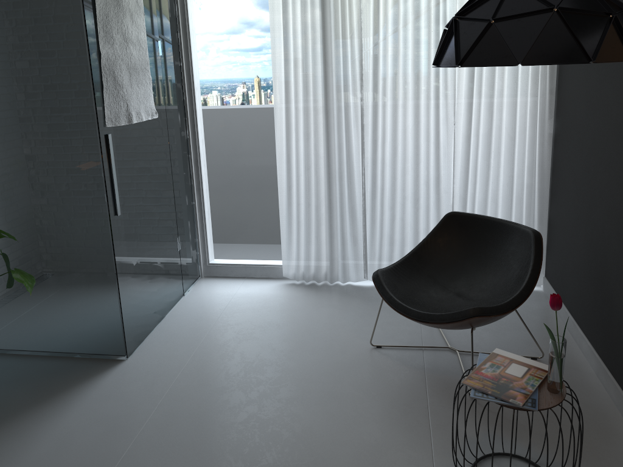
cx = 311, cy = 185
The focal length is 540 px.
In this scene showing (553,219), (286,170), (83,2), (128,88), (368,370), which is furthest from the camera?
(286,170)

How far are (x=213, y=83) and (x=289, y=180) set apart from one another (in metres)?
0.90

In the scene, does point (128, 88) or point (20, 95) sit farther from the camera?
point (128, 88)

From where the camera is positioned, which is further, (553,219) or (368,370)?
(553,219)

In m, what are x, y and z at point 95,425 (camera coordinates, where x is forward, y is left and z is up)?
(2.48, 1.00, -1.11)

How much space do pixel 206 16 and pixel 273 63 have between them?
24.1 inches

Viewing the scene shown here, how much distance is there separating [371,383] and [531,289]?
0.93 meters

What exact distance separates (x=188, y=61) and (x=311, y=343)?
212 centimetres

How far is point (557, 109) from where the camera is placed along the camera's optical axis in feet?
11.2

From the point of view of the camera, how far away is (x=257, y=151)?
3.95 meters

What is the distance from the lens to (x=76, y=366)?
2.98 metres

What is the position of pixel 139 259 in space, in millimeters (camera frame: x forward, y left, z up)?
(3173, 1018, -436)

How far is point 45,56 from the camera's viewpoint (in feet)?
8.86

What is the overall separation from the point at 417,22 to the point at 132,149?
1.92m

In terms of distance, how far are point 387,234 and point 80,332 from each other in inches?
81.7

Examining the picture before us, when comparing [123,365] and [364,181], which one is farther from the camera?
[364,181]

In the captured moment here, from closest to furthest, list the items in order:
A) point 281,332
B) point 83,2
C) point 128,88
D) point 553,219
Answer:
point 83,2, point 128,88, point 281,332, point 553,219

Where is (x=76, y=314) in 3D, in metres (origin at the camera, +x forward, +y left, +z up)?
(3.02, 1.32, -0.73)

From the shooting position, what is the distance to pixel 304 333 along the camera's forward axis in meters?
3.25

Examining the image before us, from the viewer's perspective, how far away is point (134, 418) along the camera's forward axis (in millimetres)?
2526

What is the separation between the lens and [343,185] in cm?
379

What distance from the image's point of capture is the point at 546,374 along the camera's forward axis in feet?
6.49

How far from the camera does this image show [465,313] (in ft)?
8.18
